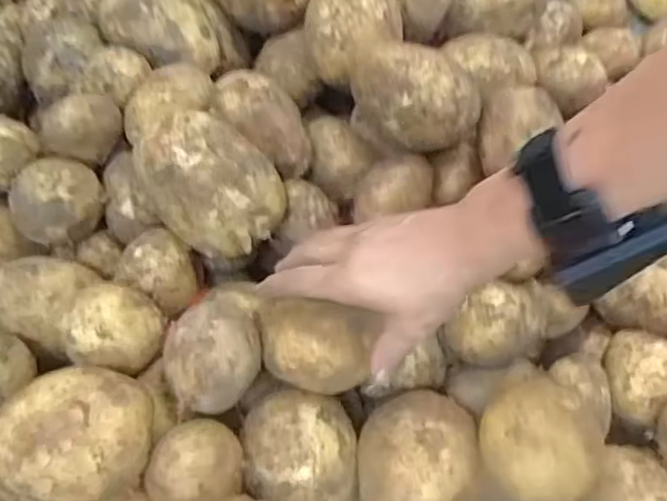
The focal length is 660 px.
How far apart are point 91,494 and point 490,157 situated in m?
0.377

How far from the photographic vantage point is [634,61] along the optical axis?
0.749m

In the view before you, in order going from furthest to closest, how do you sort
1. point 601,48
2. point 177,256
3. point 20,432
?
point 601,48 > point 177,256 > point 20,432

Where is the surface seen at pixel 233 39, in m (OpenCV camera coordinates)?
(-0.097, -0.203, 0.634)

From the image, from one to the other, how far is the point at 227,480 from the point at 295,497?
51 millimetres

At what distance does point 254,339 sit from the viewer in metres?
0.441

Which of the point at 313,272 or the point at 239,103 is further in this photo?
the point at 239,103

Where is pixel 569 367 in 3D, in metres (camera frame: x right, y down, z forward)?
(0.178, 0.089, 0.499)

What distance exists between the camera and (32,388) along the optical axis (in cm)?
41.8

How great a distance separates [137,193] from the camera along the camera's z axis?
0.515 metres

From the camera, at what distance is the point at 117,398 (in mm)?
412

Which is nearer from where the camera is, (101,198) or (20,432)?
(20,432)

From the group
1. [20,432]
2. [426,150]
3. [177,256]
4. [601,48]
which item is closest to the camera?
[20,432]

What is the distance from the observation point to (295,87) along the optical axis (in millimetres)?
632

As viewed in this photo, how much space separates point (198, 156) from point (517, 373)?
29.6 cm

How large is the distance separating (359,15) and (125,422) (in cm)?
37.4

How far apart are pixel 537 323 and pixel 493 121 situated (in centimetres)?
16.3

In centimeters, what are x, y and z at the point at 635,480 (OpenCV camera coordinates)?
(20.8, 15.8, 45.2)

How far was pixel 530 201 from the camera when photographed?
1.079 ft

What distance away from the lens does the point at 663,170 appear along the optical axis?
296 mm

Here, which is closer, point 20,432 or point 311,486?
point 20,432

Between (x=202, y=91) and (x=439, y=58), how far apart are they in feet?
0.610

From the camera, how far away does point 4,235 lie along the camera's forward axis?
1.705 feet
